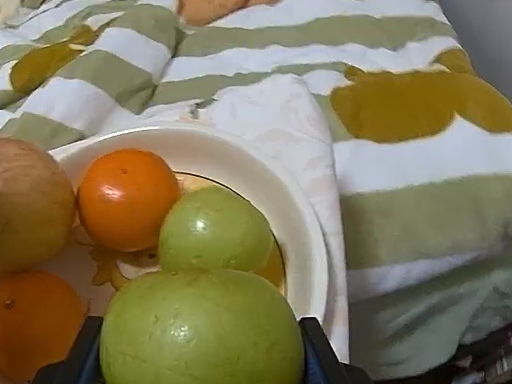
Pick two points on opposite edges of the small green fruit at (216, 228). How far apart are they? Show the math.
Real size ≈ 5.1 cm
Edges: (161, 228), (270, 229)
Size in the image = √((270 - 161)² + (229 - 228)²) = 109 px
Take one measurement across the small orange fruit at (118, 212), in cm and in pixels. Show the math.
Real size ≈ 5.6 cm
Edges: (102, 245), (148, 151)
Size in the image = √((148 - 102)² + (245 - 151)²) = 105 px
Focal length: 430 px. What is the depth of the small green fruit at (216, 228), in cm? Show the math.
Distance = focal length · real size / size in the image = 430 · 5.1 / 109 = 20.1 cm
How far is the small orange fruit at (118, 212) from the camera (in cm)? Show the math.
Distance = focal length · real size / size in the image = 430 · 5.6 / 105 = 22.9 cm
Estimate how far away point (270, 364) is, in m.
0.090
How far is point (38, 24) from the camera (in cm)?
80.6
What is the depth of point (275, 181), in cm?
22.6
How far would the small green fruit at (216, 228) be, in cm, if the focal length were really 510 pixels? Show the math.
Distance = focal length · real size / size in the image = 510 · 5.1 / 109 = 23.9 cm
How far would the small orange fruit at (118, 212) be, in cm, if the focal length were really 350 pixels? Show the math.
Distance = focal length · real size / size in the image = 350 · 5.6 / 105 = 18.7 cm
